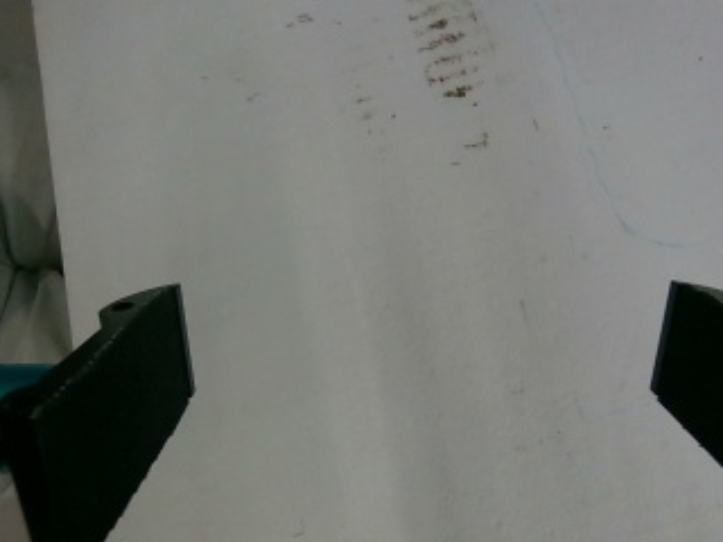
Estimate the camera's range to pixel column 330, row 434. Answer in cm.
Roughly 24.6 cm from the viewpoint.
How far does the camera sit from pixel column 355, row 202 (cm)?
It's roughly 27.0 cm from the lens.
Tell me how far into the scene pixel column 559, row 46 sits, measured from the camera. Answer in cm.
The depth is 28.3 cm.
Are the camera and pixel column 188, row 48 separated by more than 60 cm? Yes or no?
No.
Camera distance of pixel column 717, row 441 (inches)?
About 3.2 in from the camera.
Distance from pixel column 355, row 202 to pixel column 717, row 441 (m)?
0.209 m
